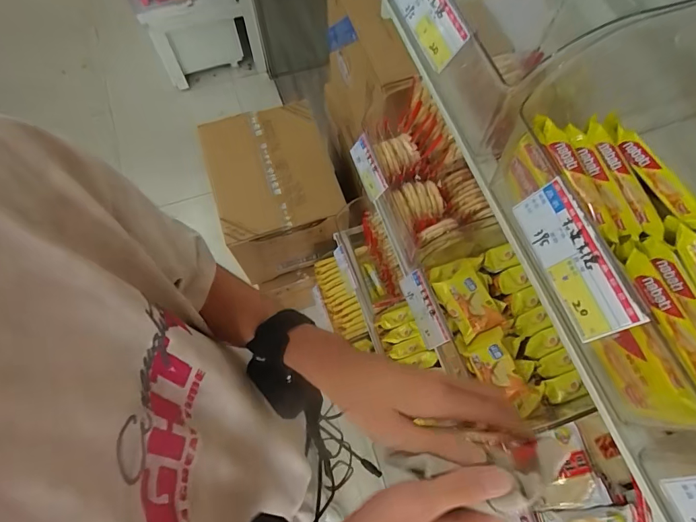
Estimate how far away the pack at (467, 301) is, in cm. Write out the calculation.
Edges: (459, 259), (497, 325)
Physical size ~ 10.4 cm
Apparent size = sqrt((497 - 459)**2 + (325 - 259)**2) = 76 px
Focal length ~ 430 px
Distance = focal length * physical size / apparent size = 430 * 10.4 / 76 = 58.8 cm
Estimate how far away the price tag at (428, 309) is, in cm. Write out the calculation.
Edges: (408, 272), (440, 346)
Physical size ~ 10.9 cm
Apparent size = sqrt((440 - 408)**2 + (346 - 272)**2) = 81 px
Distance = focal length * physical size / apparent size = 430 * 10.9 / 81 = 57.9 cm
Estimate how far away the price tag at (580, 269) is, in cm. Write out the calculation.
Edges: (531, 193), (618, 332)
Physical size ~ 10.9 cm
Apparent size = sqrt((618 - 531)**2 + (332 - 193)**2) = 164 px
Distance = focal length * physical size / apparent size = 430 * 10.9 / 164 = 28.6 cm
